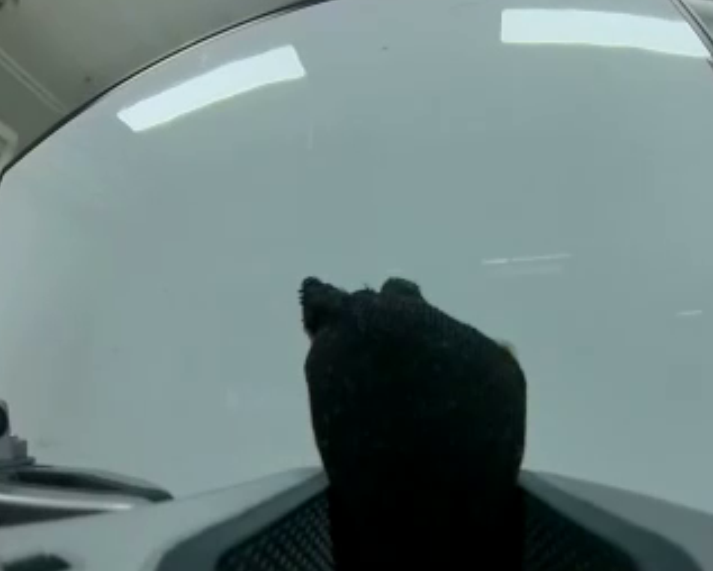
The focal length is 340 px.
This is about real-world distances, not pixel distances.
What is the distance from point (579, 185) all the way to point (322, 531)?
0.239 meters

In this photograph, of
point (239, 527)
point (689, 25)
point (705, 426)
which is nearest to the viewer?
point (239, 527)

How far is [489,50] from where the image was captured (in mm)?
256

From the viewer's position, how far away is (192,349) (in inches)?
9.92

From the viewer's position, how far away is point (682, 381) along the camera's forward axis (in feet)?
0.446

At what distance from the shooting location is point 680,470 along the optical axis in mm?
121

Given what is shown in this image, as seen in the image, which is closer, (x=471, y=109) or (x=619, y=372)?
(x=619, y=372)

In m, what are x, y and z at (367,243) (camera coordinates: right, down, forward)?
(0.007, -0.028, 0.230)

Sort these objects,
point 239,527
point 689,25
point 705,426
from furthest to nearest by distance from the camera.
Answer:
1. point 689,25
2. point 705,426
3. point 239,527

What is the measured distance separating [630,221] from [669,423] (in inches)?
5.25

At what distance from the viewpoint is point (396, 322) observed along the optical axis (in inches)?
3.45

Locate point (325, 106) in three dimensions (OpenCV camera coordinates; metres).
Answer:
(-0.032, -0.155, 0.286)

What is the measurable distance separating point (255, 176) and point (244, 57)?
193 mm

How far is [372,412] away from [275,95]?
326 mm

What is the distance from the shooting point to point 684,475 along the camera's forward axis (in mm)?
119

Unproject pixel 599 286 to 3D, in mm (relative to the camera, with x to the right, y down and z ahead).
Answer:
(145, -1, 171)

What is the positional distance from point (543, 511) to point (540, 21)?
1.280ft

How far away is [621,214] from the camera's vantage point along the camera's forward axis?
0.584ft

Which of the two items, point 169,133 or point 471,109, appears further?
point 169,133

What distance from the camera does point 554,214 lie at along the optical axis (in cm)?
19.4

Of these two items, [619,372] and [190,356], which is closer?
[619,372]

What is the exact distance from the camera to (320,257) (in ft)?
0.780

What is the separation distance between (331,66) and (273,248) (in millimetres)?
191
